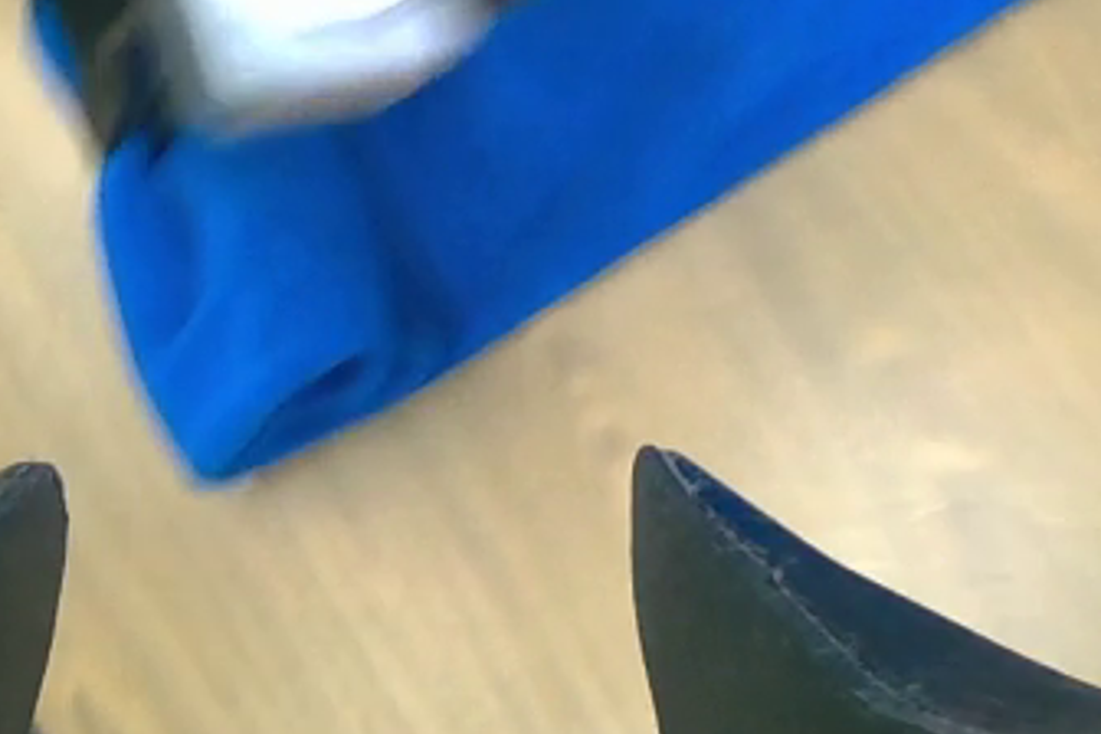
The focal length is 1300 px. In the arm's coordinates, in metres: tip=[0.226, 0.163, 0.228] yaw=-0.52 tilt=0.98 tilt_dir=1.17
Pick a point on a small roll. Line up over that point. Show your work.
Small roll: at (253, 342)
Where the gripper would land: (502, 460)
Gap right in the image ≈ -0.055 m
Gap up in the image ≈ 0.030 m
Image right, in the arm's axes = (cos(yaw), sin(yaw)) = (cos(-0.52), sin(-0.52)) = (0.868, -0.497)
Image up, in the arm's axes = (-sin(yaw), cos(yaw)) = (0.497, 0.868)
Move = gap right · image right + gap up · image up = -0.055 · (0.868, -0.497) + 0.030 · (0.497, 0.868) = (-0.033, 0.053) m
Target = tip + move = (0.226, 0.163) + (-0.033, 0.053) = (0.193, 0.216) m
Distance to move = √((-0.033)² + 0.053²) = 0.062 m
Lined up to begin with (within 0.02 m)? 0.062 ≥ 0.02, so no
